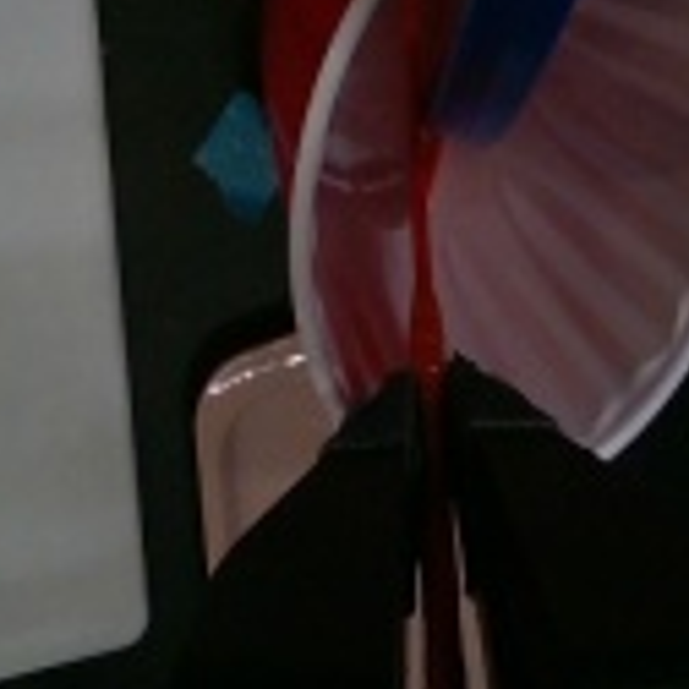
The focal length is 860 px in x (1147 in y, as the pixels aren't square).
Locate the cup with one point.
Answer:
[505, 139]

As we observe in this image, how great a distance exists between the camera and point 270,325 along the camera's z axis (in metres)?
0.289

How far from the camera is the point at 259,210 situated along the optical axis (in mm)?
272

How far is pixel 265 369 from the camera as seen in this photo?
290mm

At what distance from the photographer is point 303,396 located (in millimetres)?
300

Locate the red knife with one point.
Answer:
(451, 658)

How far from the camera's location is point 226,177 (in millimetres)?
263
